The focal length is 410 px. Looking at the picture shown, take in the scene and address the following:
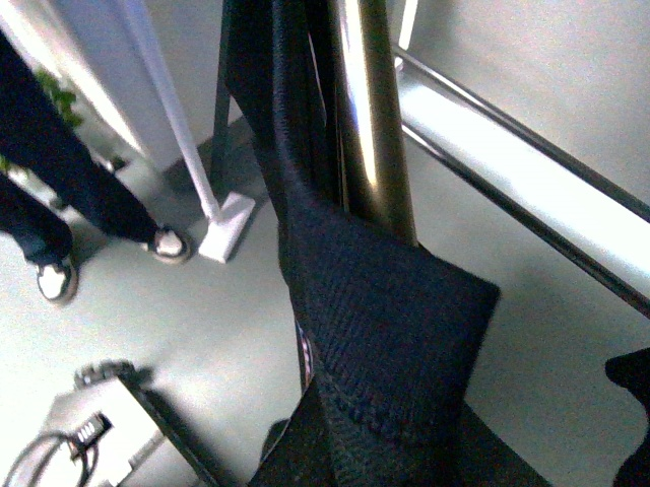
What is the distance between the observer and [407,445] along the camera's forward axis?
59 mm

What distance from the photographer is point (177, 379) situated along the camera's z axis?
1.022 m

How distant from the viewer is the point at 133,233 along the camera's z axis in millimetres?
1117

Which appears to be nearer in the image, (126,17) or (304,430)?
(304,430)

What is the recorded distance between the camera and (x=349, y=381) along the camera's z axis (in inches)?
2.45

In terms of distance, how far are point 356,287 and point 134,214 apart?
3.794 feet

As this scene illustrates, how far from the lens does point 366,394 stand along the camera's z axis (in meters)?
0.061

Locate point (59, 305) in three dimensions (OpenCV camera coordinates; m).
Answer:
(-0.746, 0.161, 1.124)

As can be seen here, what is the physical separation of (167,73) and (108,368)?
711 millimetres

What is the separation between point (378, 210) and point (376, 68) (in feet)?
0.116

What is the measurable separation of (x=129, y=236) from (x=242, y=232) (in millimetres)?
314

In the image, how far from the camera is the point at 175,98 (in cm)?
87.6

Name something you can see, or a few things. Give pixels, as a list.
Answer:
- grey floor [204, 335]

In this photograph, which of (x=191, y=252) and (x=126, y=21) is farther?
(x=191, y=252)

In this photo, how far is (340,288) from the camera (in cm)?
6.4

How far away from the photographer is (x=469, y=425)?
67 mm

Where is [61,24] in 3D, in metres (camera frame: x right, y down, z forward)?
(-0.529, -0.449, 0.803)

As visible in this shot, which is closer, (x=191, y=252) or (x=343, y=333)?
(x=343, y=333)
